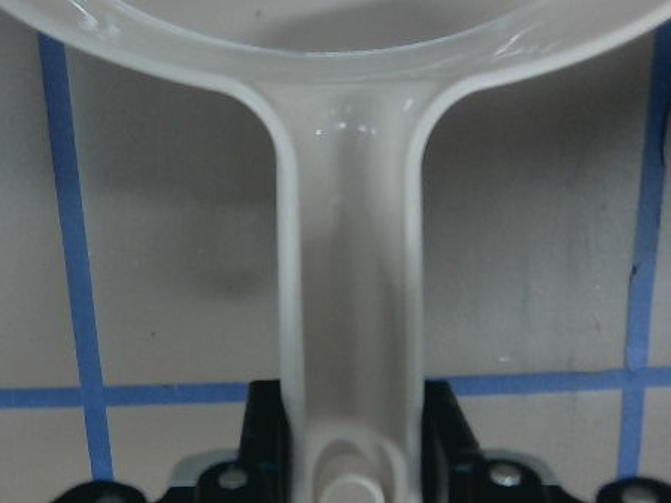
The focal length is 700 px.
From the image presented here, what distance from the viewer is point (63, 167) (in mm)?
276

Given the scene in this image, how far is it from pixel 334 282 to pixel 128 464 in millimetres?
208

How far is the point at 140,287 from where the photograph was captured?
291 millimetres

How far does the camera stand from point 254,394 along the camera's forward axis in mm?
144

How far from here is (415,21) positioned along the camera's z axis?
0.205m

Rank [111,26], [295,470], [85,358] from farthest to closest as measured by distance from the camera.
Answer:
[85,358], [111,26], [295,470]

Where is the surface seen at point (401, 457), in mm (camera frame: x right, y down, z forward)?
(14, 44, 149)

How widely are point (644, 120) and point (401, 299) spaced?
0.186 metres

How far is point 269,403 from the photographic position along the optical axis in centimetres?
14.1

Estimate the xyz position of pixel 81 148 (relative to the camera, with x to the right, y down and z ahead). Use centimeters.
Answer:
(-10.2, -4.1, 27.4)

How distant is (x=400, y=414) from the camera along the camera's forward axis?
0.149 metres

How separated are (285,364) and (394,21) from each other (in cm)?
11.3

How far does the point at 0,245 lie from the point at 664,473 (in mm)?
313

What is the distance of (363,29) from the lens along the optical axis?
0.673 feet

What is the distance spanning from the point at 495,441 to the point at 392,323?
19.5 cm

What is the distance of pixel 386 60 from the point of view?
0.192 meters

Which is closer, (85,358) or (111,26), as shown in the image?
(111,26)

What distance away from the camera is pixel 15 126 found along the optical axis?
0.887ft

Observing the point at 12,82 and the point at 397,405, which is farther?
the point at 12,82

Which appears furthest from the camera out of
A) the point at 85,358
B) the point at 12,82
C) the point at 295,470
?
the point at 85,358

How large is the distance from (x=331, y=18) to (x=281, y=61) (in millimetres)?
28

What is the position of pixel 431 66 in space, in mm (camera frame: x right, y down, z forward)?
(25, -49, 186)
